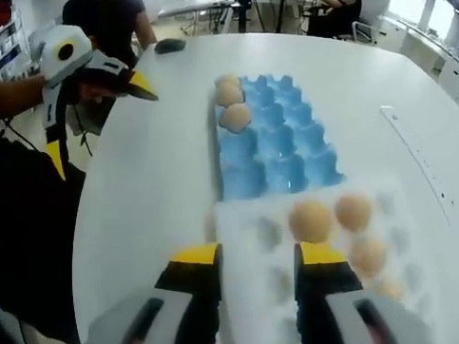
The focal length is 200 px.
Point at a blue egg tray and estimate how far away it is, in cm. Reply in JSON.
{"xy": [281, 154], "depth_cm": 24.6}
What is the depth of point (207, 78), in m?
0.40
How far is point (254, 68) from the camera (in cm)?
43.9
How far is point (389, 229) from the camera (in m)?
0.18
